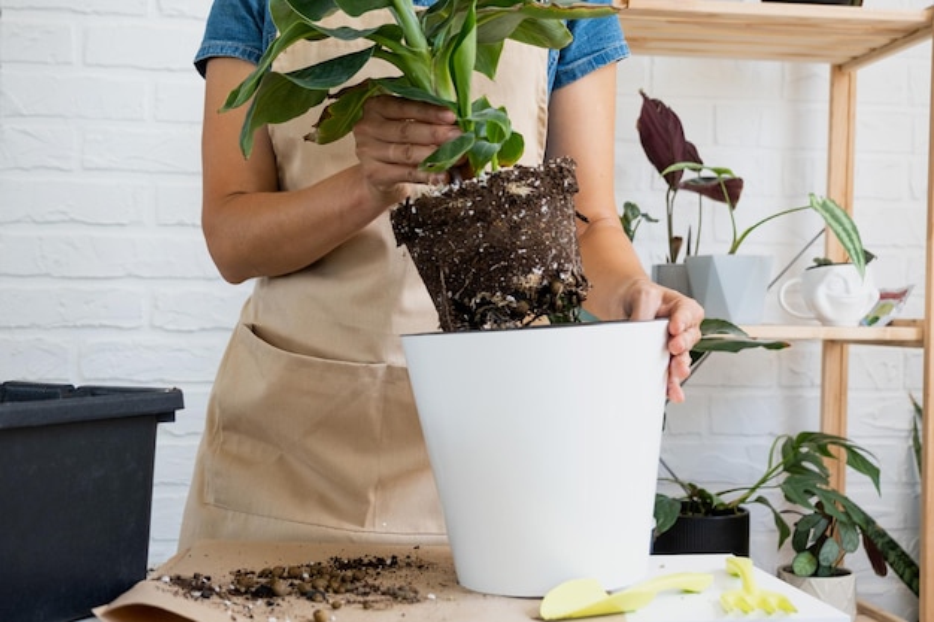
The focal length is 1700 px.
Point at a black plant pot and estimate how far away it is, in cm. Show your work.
Position in the image: (706, 534)
Opposite edges: (652, 545), (748, 530)
Size in the image = sqrt((748 - 652)^2 + (545 - 530)^2) = 97 px
Physical size: about 16.2 cm
Depth = focal length * physical size / size in the image = 1700 * 16.2 / 97 = 283.9 cm
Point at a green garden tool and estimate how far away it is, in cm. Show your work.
Position in the image: (752, 592)
Opposite edges: (727, 572), (794, 612)
Size in the image = sqrt((794 - 727)^2 + (612 - 572)^2) = 78 px
Physical size: about 6.8 cm
Depth = focal length * physical size / size in the image = 1700 * 6.8 / 78 = 148.2 cm
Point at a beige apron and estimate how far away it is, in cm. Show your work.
Position in the image: (331, 366)
Opposite edges: (273, 536), (511, 44)
Size in the image = sqrt((511 - 273)^2 + (536 - 44)^2) = 547 px
Physical size: about 63.4 cm
Depth = focal length * physical size / size in the image = 1700 * 63.4 / 547 = 197.0 cm
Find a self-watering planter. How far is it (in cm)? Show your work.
Position in the image: (543, 449)
Opposite edges: (531, 327), (555, 583)
Size in the image = sqrt((555 - 531)^2 + (583 - 327)^2) = 257 px
Physical size: about 23.2 cm
Depth = focal length * physical size / size in the image = 1700 * 23.2 / 257 = 153.5 cm
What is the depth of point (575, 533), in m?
1.52
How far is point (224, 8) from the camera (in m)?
2.03
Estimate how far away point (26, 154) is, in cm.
292.2
